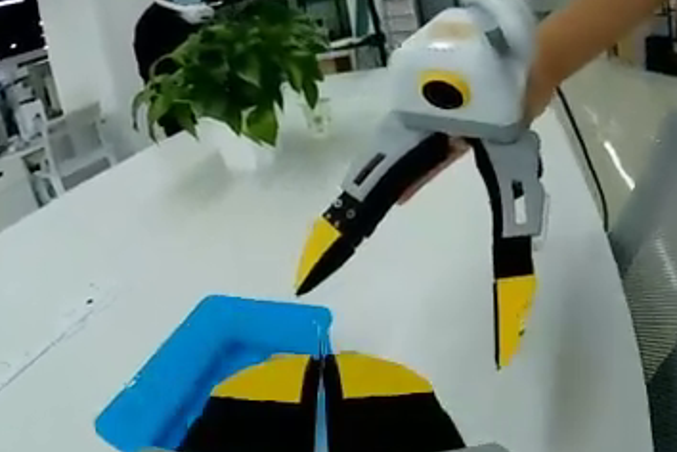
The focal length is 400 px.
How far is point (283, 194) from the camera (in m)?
0.670
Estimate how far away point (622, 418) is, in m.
0.174
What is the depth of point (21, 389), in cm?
29.3
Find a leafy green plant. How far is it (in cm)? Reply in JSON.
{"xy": [226, 75], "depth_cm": 69.0}
